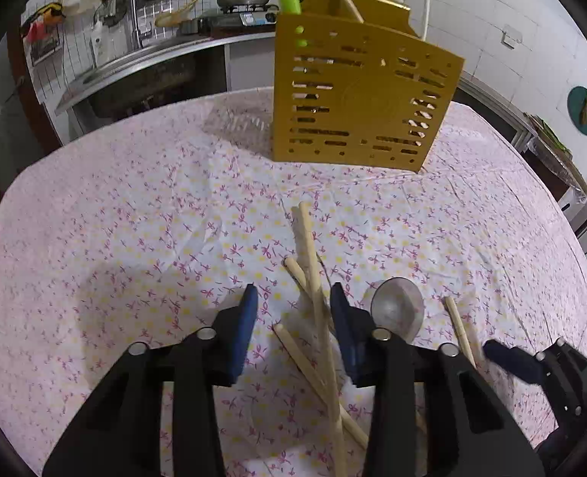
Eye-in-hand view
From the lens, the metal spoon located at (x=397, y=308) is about 12.7 centimeters away.
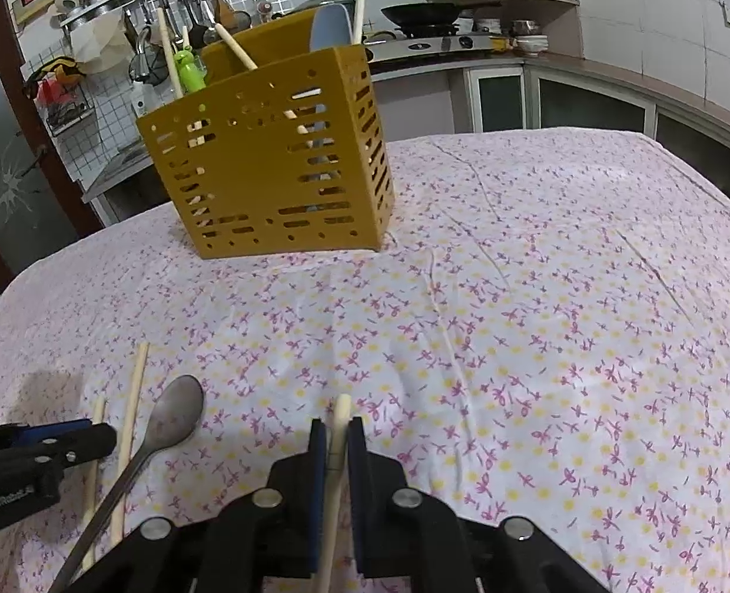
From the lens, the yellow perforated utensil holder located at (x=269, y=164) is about 21.0 centimeters away.
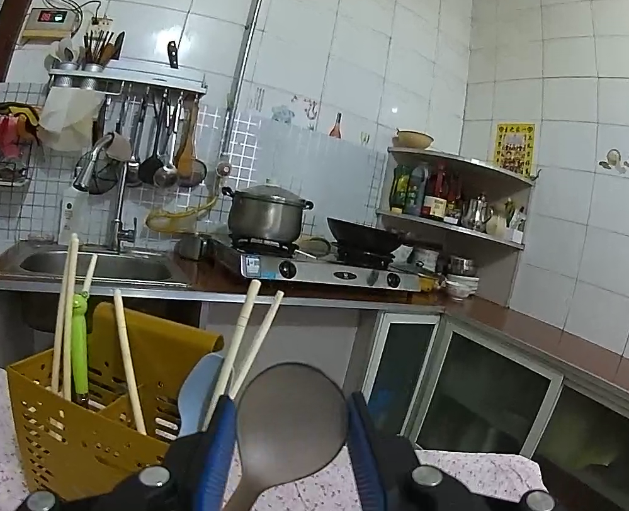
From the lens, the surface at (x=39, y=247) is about 105.9 centimeters away.
